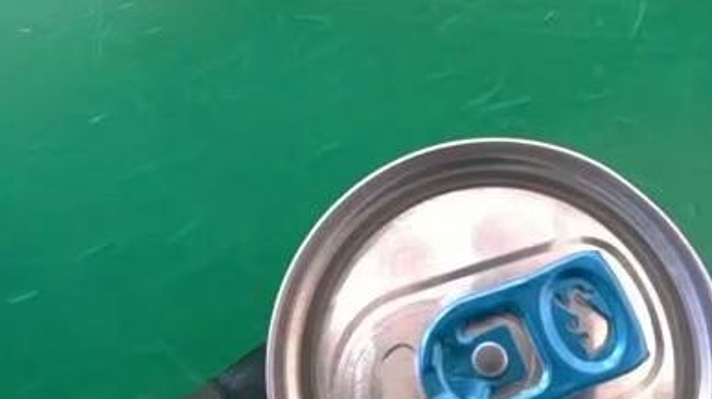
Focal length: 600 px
Range to point (676, 173)? Give it in centimeters. Digits only. -> 19.3
Determine the distance from point (357, 32) to point (100, 335). Give it in centimeters. Digits only. -> 14.5
Depth of point (357, 32) from the viewer? Give it in centimeters. Digits only. -> 23.1
How far does point (199, 311) lie from the point of view of this shot? Give it in centimeters. Digits only. -> 21.7
Tell me if point (181, 87) is nearer to the camera than 10cm. Return a boolean. -> False
Estimate how far point (91, 238) lies from point (551, 361) in the physical scene. Give it in centimeters. Digits only. -> 20.2
Identify the one closer to the camera: point (100, 335) or point (551, 361). -> point (551, 361)
How far does the camera sit from point (91, 238)? Give it in centimeters. Digits only. -> 23.1
